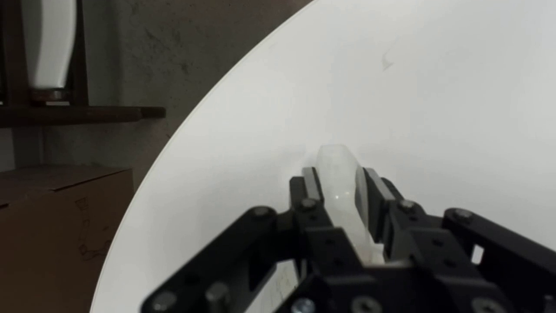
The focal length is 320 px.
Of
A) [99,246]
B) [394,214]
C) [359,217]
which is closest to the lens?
[394,214]

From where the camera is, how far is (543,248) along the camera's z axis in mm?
104

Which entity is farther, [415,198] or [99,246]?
[99,246]

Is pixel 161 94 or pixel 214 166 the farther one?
pixel 161 94

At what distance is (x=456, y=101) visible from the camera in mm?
212

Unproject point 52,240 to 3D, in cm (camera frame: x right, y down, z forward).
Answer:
(-54.9, 20.1, 77.3)

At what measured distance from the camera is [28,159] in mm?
1104

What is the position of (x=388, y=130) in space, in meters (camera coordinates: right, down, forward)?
(0.075, -0.019, 0.220)

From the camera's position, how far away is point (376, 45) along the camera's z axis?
0.215 m

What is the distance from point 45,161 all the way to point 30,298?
627 millimetres

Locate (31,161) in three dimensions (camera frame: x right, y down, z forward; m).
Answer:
(-0.864, 0.012, 1.111)

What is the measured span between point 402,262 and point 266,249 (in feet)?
0.154

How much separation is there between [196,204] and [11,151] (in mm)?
1143

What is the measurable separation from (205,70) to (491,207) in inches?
37.74

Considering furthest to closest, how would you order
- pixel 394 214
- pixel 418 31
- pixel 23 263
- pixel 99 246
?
pixel 99 246 > pixel 23 263 > pixel 418 31 > pixel 394 214

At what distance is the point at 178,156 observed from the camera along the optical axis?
0.241 metres

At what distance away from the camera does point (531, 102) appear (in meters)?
0.206

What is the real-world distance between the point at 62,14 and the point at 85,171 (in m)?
0.556

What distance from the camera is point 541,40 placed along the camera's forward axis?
20.2 cm

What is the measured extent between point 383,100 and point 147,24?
1050 millimetres

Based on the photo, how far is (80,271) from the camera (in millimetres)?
859

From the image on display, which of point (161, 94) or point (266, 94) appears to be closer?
point (266, 94)

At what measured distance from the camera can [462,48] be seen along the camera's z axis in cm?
20.8
